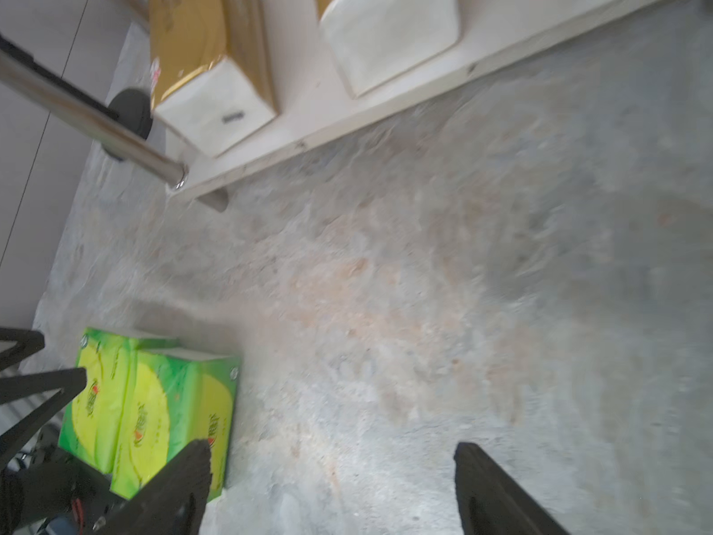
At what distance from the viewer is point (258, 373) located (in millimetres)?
317

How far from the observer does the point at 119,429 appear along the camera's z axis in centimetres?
28.5

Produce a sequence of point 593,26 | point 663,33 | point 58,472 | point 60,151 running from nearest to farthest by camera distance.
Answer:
1. point 593,26
2. point 663,33
3. point 58,472
4. point 60,151

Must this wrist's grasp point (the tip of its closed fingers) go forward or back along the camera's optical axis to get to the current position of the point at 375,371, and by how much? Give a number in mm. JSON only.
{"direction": "forward", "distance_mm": 183}

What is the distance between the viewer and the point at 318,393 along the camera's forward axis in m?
0.29

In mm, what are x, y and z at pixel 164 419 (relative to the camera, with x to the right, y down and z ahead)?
(-185, 136, 266)

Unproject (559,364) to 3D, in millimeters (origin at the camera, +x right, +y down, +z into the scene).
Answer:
(149, 67, 234)

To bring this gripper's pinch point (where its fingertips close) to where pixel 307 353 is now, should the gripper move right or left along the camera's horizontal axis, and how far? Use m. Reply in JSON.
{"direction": "left", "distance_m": 0.044}

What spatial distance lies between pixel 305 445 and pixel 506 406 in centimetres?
18.3

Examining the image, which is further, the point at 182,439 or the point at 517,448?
the point at 182,439

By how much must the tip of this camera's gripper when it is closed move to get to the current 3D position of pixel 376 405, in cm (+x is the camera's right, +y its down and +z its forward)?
(2.5, 6.2, 17.7)

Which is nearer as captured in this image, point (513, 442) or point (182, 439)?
point (513, 442)

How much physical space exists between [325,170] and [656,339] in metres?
0.30

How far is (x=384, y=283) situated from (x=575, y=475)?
190 mm

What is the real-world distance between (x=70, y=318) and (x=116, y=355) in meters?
0.27

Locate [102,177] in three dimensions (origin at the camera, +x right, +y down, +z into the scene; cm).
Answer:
(-45.2, -15.0, 50.0)

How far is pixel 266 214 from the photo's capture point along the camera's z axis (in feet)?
1.17

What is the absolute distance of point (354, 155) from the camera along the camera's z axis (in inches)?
13.00

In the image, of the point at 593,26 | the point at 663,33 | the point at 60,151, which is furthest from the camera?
the point at 60,151

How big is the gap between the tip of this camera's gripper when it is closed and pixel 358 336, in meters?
0.20

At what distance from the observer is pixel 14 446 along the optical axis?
0.18m

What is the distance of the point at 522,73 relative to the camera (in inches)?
11.26

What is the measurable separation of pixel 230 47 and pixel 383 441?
0.33 m

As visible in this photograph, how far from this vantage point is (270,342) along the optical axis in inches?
12.57

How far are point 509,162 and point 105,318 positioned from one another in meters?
0.56

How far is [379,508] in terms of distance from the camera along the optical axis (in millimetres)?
251
